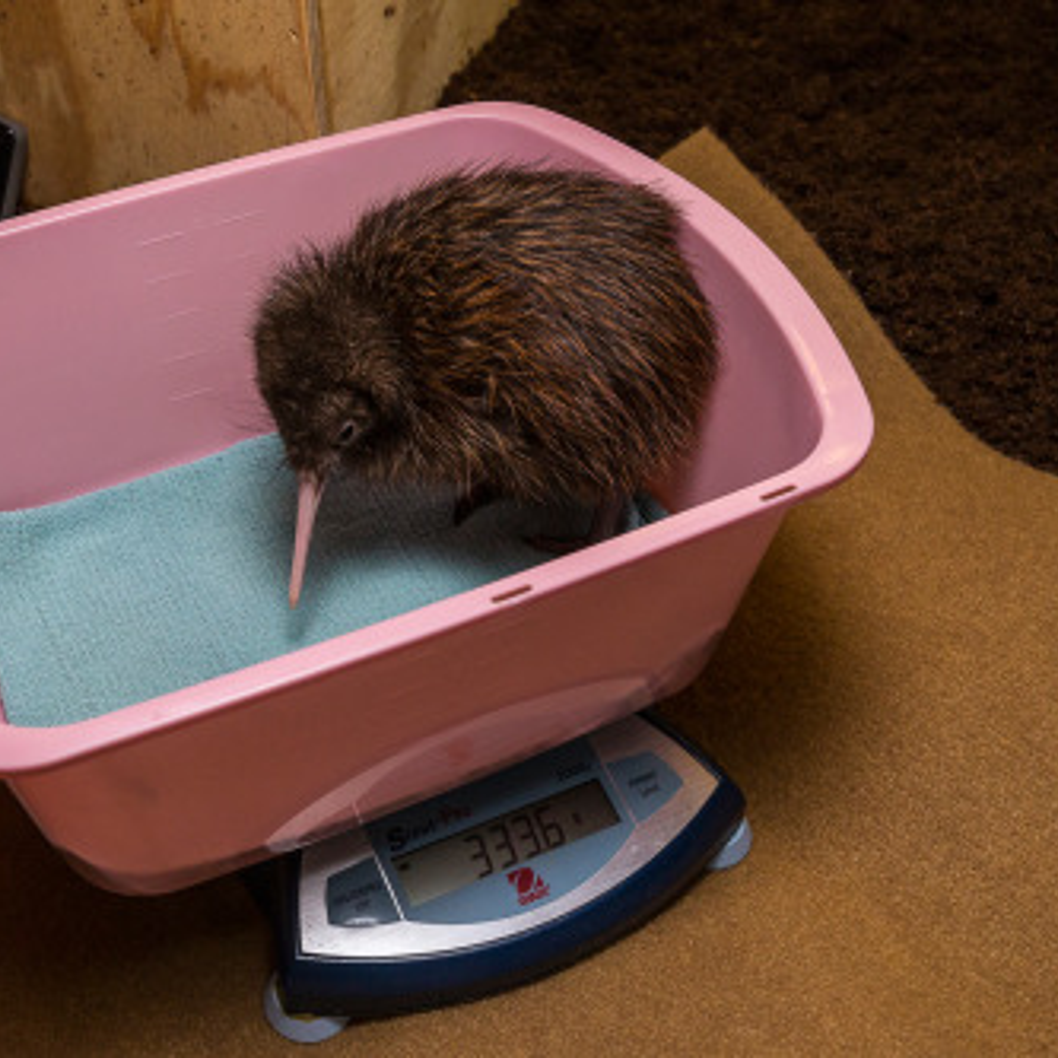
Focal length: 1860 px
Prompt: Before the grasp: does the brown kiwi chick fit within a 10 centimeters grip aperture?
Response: No

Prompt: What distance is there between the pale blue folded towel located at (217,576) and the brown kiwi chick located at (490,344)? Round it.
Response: 16 centimeters

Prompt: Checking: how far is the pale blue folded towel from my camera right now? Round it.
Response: 71 centimeters

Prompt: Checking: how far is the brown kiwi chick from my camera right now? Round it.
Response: 60 centimeters

